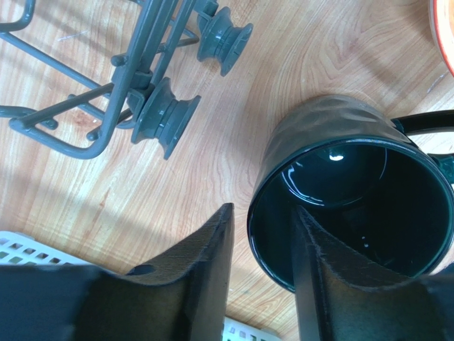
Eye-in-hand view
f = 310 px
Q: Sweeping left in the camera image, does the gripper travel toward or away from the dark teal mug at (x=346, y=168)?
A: Away from
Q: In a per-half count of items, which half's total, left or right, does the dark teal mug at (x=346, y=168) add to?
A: Right
